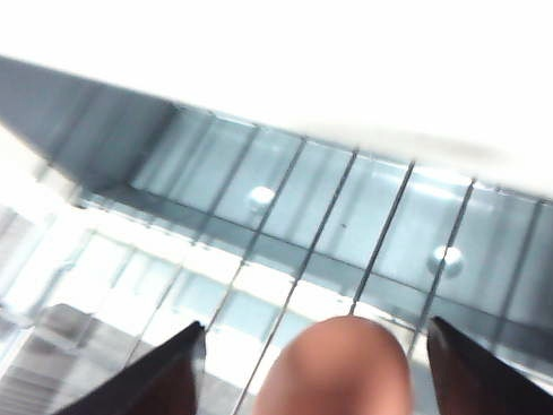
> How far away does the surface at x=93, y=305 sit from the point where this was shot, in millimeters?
I'd say 292 millimeters.
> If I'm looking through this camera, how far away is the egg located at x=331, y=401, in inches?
That's 5.1 inches.
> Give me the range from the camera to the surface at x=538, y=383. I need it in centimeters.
The camera is 19.7 centimeters from the surface at x=538, y=383.
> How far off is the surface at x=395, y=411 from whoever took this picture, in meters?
It's 0.133 meters away.
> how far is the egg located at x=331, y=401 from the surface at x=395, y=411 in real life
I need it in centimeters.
About 1.8 centimeters apart.
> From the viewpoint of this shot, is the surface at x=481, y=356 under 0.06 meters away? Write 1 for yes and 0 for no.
0
